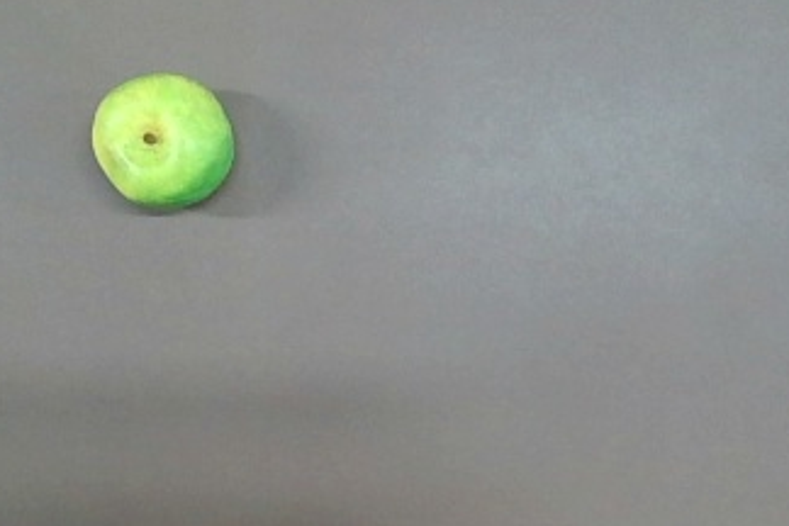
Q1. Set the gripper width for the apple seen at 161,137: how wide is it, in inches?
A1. roughly 3.2 in

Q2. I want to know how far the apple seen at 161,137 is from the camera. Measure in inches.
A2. Close to 21.9 in.

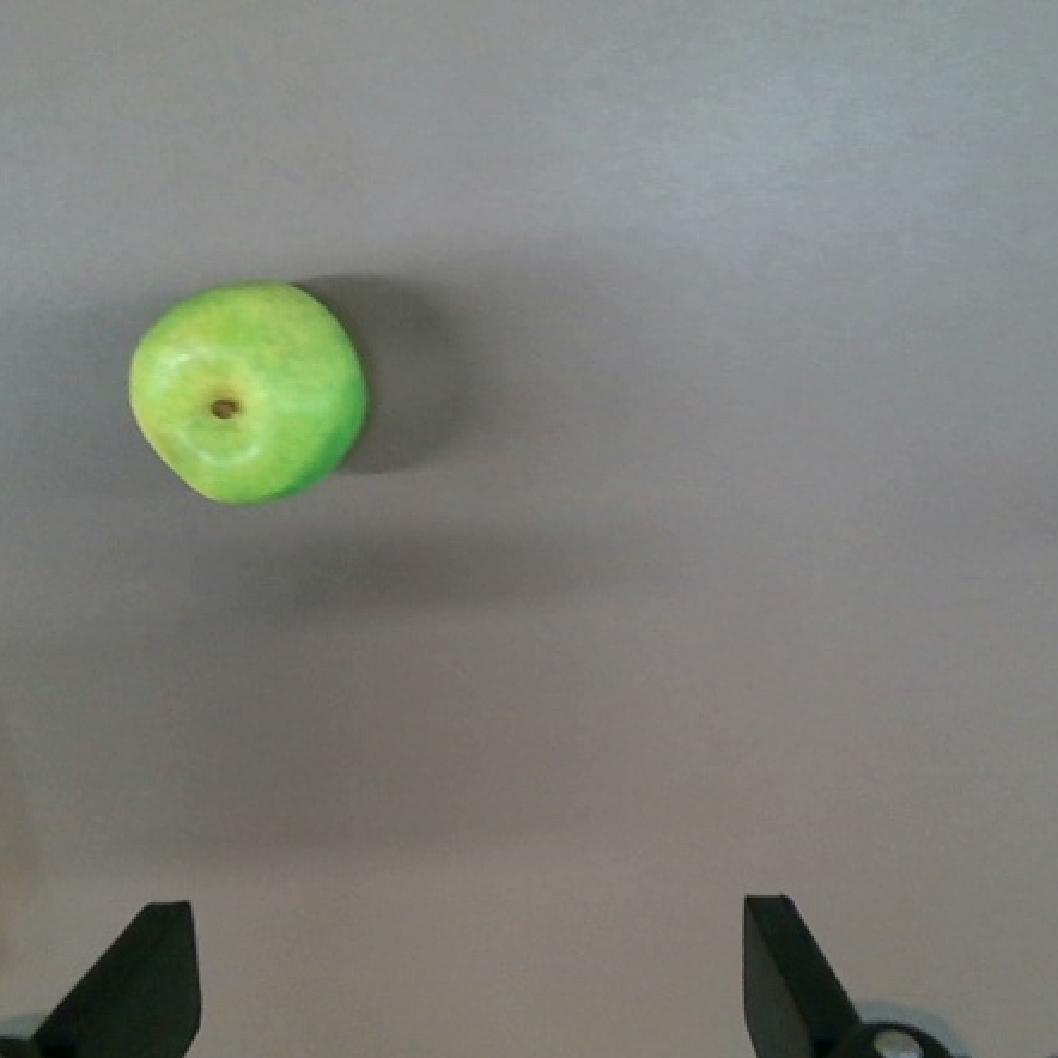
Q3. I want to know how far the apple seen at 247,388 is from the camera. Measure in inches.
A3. Close to 12.6 in.

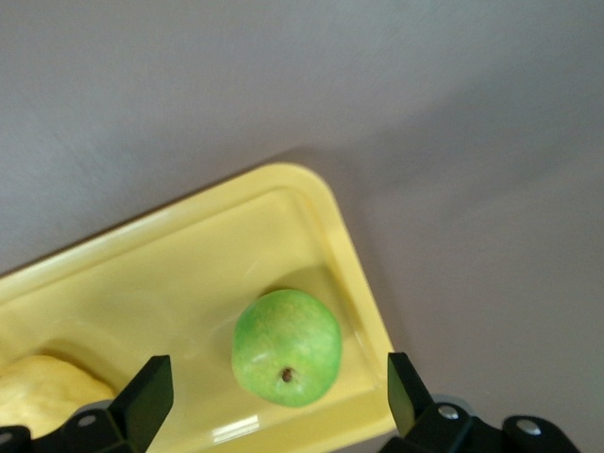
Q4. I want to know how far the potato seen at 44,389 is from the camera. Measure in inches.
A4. Close to 11.2 in.

